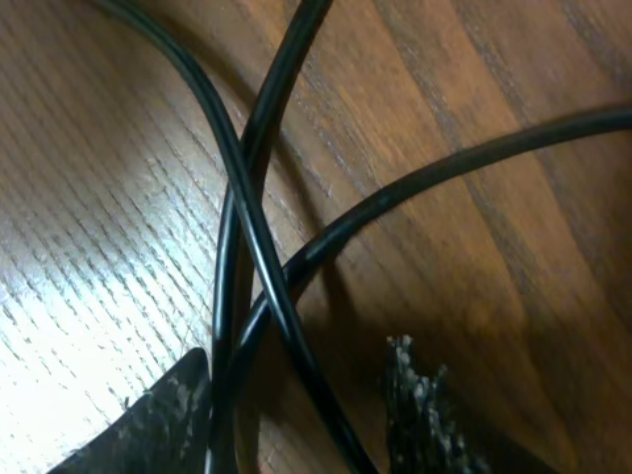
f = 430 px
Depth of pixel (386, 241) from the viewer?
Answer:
9.8 cm
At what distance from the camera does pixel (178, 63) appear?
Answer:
9.6 cm
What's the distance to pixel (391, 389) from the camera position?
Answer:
9.4 cm
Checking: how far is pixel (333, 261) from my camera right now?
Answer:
10.0 cm
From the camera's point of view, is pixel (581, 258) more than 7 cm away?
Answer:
yes
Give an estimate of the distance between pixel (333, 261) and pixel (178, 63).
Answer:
5.8 cm
